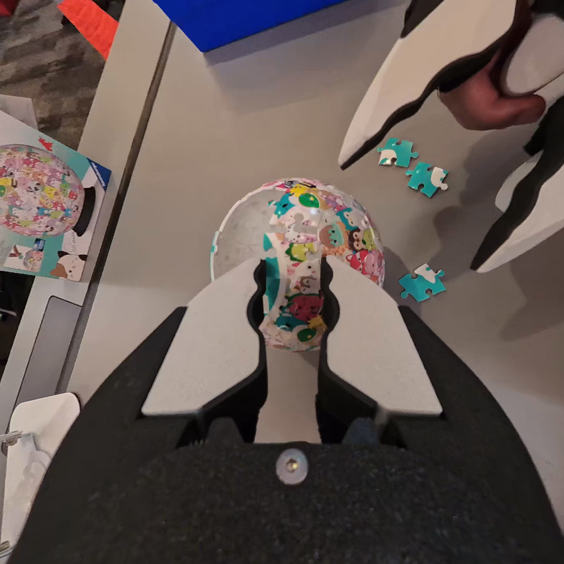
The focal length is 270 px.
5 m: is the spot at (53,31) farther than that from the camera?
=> no
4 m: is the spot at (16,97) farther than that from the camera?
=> no
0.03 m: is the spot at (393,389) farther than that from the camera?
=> yes
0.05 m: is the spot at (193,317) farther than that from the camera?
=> yes
